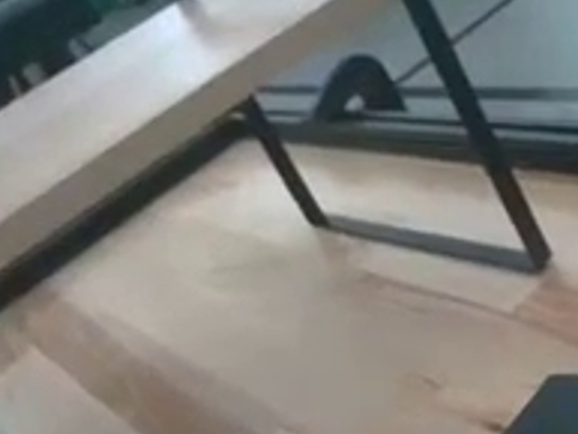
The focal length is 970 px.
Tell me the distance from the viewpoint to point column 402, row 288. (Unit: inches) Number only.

18.4

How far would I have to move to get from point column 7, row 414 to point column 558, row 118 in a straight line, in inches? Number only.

13.6

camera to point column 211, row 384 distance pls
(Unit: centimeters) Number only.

48.5

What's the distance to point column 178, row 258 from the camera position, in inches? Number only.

25.9

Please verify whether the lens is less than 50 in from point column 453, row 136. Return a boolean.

True

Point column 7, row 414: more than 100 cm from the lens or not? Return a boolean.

False

